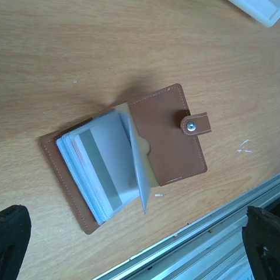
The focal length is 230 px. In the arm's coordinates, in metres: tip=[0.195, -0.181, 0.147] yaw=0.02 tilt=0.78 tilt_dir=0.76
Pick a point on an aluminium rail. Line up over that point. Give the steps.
Aluminium rail: pixel (230, 233)
Where the gripper would land: (47, 179)
Gap right in the picture ≈ 0.281 m
Gap up in the picture ≈ -0.107 m
Picture right, in the arm's axes = (cos(yaw), sin(yaw)) = (cos(0.02), sin(0.02)) = (1.000, 0.020)
Picture up, in the arm's axes = (-sin(yaw), cos(yaw)) = (-0.020, 1.000)
Move = gap right · picture right + gap up · picture up = 0.281 · (1.000, 0.020) + (-0.107) · (-0.020, 1.000) = (0.283, -0.101) m
Target = tip + move = (0.195, -0.181) + (0.283, -0.101) = (0.478, -0.282) m
Length of the move = √(0.283² + (-0.101)²) = 0.300 m
Lined up to begin with (within 0.02 m)? 0.300 ≥ 0.02, so no
